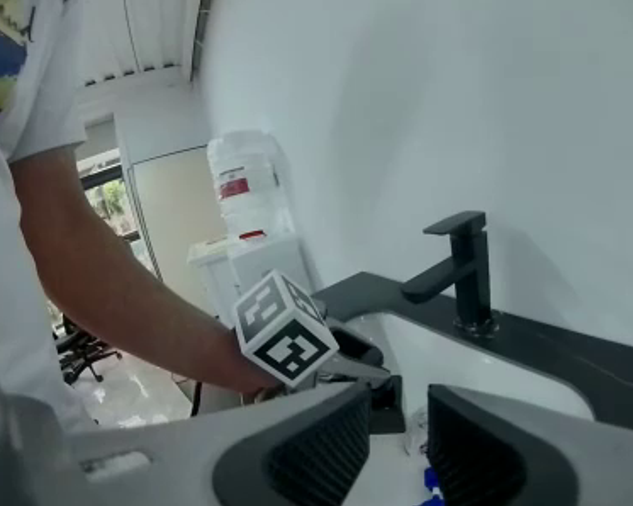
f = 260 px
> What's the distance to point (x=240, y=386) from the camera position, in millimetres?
271
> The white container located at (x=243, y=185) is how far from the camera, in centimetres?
99.2
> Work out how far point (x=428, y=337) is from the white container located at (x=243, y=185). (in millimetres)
860
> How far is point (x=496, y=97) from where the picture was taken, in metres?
0.254
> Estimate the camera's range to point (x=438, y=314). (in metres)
0.402
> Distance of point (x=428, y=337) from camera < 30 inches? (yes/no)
yes
